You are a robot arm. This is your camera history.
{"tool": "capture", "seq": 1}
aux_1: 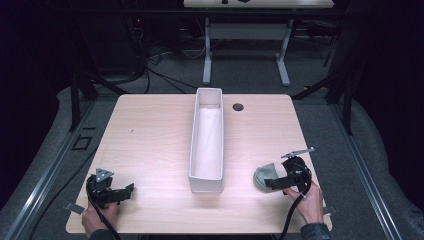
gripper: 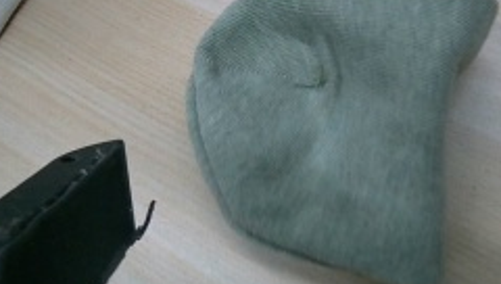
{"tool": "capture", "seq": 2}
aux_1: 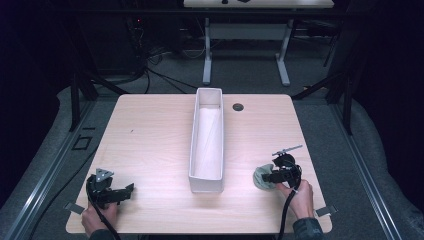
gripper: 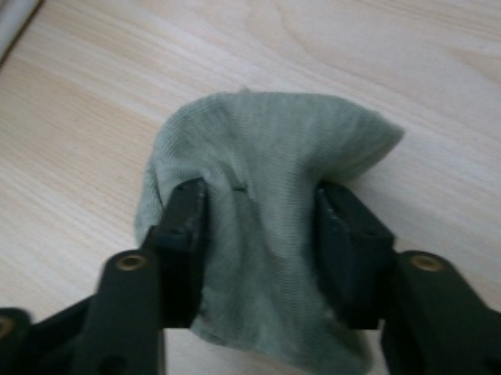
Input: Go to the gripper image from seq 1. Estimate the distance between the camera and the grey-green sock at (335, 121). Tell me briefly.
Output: Looks like 12.3 cm.
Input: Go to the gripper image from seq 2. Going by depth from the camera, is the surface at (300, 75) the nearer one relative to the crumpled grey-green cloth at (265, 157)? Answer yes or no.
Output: No
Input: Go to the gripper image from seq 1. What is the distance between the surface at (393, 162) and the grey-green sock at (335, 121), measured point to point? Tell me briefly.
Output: Approximately 1.9 cm.
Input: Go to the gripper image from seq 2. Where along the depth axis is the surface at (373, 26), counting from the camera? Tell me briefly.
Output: Depth: 13.2 cm.
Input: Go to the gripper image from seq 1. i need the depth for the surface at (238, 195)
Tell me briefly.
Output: The surface at (238, 195) sits about 12.9 cm away.
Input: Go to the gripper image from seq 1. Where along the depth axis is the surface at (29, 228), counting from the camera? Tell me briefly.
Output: It's roughly 6.6 cm from the lens.
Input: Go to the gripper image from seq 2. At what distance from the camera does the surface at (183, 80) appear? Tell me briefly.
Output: The depth is 13.9 cm.
